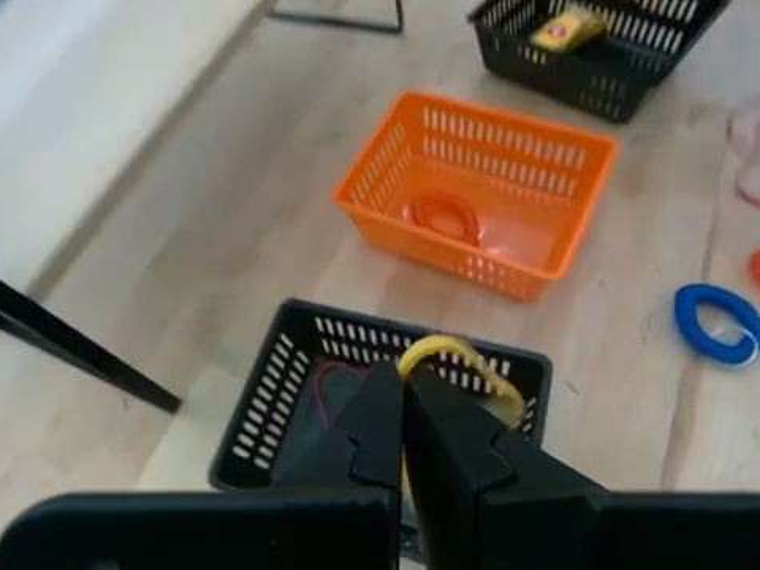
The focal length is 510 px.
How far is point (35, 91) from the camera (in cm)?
29.7
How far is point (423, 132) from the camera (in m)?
0.389
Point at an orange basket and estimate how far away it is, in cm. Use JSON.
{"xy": [469, 189], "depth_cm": 38.9}
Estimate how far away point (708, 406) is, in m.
0.289
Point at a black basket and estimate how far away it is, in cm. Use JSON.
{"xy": [600, 78], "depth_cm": 37.1}
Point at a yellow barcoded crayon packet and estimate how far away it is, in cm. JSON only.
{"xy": [575, 26], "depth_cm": 40.6}
